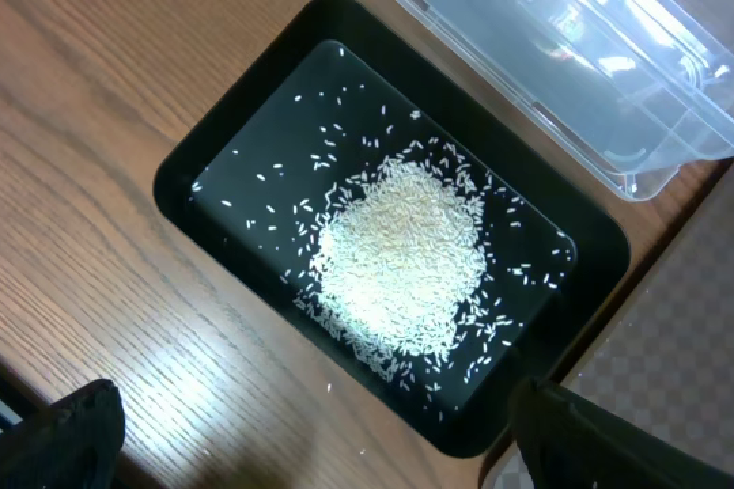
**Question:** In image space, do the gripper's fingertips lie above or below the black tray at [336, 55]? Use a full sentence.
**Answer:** In the 2D image, the gripper's fingertips are below the black tray at [336, 55].

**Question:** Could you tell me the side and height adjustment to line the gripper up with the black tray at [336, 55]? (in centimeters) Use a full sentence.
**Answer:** In its own frame, the gripper should go toward the black tray at [336, 55] by 1.6 cm right and 5.6 cm up.

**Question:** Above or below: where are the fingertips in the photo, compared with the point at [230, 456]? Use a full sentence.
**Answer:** The fingertips appear above the point at [230, 456] in the photo.

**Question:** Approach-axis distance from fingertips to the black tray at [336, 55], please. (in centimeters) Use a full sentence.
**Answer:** Moving straight along its axis, the tool tip reaches the level of the black tray at [336, 55] after 28.2 cm.

